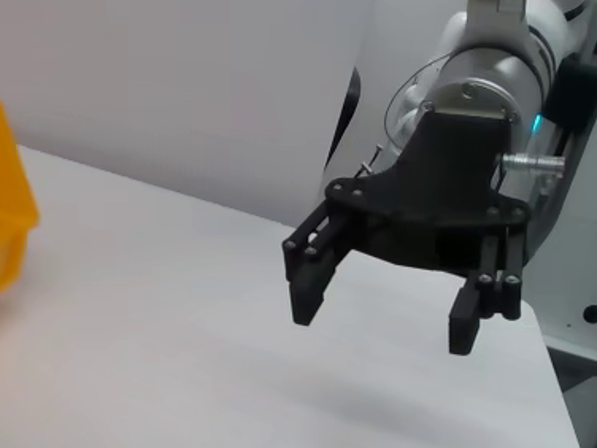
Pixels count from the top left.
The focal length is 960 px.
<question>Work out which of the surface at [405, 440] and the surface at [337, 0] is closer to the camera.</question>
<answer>surface at [405, 440]</answer>
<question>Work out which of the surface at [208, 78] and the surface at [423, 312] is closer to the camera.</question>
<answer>surface at [423, 312]</answer>
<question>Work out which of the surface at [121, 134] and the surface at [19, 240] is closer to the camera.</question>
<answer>surface at [19, 240]</answer>
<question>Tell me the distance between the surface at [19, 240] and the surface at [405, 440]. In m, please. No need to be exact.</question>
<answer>0.24</answer>
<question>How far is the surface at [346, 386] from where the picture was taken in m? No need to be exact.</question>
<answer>0.59</answer>
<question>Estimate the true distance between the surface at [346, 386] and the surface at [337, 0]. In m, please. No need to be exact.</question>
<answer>0.39</answer>
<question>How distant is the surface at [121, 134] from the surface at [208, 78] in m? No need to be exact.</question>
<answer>0.10</answer>
